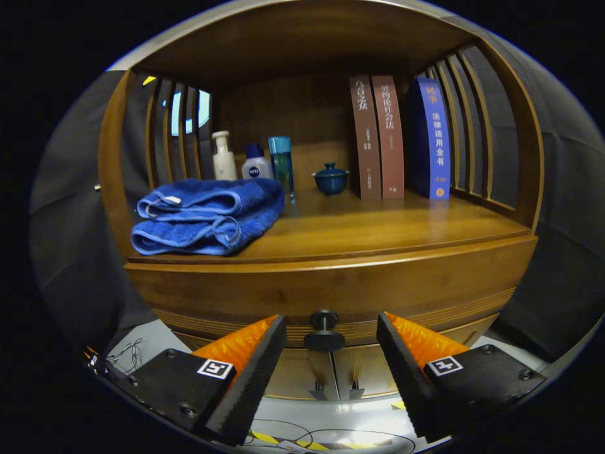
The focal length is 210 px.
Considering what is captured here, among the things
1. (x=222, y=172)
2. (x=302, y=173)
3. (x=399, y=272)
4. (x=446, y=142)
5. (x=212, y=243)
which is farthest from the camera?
(x=302, y=173)

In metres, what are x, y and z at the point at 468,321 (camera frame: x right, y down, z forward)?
(0.193, 0.128, 0.159)

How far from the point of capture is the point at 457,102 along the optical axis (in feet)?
0.78

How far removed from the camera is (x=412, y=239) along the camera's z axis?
6.58 inches

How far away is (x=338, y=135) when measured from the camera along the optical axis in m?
0.44

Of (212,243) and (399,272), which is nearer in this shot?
(399,272)

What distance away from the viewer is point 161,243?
0.20 m

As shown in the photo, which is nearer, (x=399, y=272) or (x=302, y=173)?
(x=399, y=272)

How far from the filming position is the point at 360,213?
0.26 metres

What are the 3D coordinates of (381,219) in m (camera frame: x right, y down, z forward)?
(0.092, -0.010, 0.229)

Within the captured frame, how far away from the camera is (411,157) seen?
357mm

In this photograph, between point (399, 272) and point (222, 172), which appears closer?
point (399, 272)

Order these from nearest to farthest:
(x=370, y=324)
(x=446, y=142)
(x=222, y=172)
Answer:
(x=370, y=324) → (x=446, y=142) → (x=222, y=172)

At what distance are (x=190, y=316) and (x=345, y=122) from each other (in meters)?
0.52

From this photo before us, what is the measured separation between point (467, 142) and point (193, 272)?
0.44 meters

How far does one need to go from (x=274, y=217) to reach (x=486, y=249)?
249mm

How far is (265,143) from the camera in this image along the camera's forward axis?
0.47 meters

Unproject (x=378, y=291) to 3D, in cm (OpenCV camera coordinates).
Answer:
(6.1, 6.0, 15.3)

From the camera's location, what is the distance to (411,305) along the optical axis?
6.12 inches

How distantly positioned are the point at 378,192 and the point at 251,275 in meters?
0.26

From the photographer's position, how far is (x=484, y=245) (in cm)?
13.5

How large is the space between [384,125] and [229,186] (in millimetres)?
263

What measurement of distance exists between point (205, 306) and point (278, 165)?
0.933 ft
